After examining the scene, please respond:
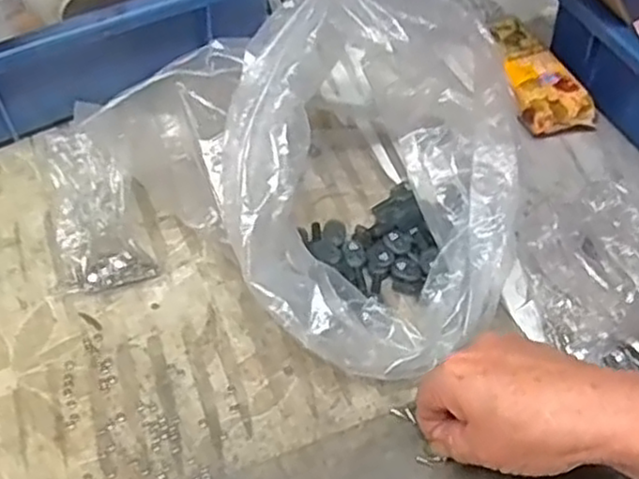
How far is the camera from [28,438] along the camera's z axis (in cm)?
38.6

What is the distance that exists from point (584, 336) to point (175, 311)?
23.9 cm

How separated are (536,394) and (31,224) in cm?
32.9

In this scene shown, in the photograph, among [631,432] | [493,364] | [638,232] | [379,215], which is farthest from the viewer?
[379,215]

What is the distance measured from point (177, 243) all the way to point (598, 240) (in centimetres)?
26.4

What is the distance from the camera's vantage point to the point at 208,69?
1.391ft

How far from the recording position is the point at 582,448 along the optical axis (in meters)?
0.293

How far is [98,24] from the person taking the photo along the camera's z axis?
1.545ft

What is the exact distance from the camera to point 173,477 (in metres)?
0.372

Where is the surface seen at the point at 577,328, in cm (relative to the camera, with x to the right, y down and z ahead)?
(14.8, 5.1, 40.2)

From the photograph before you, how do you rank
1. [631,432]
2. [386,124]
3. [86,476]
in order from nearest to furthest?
[631,432] → [86,476] → [386,124]

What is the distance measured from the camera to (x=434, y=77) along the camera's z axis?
0.434 metres

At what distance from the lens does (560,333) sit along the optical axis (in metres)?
0.406

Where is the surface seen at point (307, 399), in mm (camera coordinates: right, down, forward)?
(-7, 90, 401)

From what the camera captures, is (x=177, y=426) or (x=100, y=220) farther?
(x=100, y=220)

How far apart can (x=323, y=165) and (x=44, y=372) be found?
0.726 feet

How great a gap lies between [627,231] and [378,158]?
17.6 centimetres

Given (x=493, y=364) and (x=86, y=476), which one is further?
(x=86, y=476)

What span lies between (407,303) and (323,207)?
3.60 inches

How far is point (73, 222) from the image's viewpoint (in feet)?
1.448

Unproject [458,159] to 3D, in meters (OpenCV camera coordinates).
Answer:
(0.090, -0.052, 0.467)

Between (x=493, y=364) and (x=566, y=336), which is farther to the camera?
(x=566, y=336)

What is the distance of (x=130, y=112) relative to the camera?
42.3 centimetres
